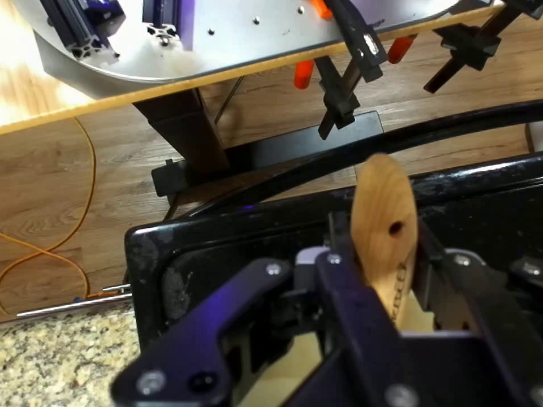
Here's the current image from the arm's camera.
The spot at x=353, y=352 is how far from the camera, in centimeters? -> ~7.9 centimeters.
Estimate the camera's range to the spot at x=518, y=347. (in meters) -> ~0.078 meters.
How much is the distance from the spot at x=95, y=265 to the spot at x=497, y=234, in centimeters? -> ~112.0 centimeters.
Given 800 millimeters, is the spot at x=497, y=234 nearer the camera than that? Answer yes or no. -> Yes.
